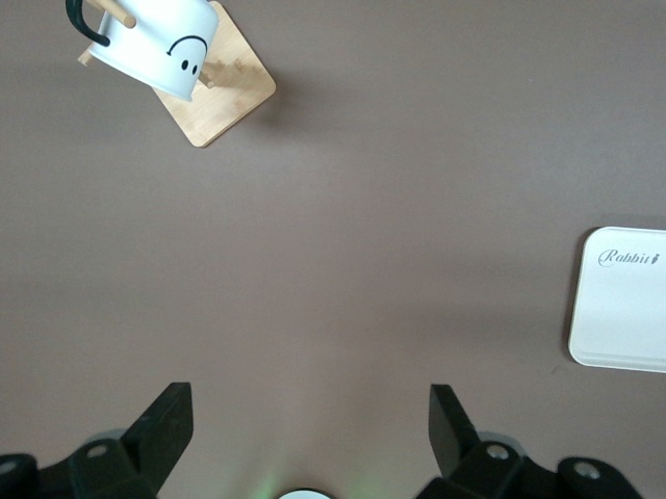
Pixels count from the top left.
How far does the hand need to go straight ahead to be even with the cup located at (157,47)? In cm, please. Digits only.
18.6
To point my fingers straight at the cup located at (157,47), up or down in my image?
up
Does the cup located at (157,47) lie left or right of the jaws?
left
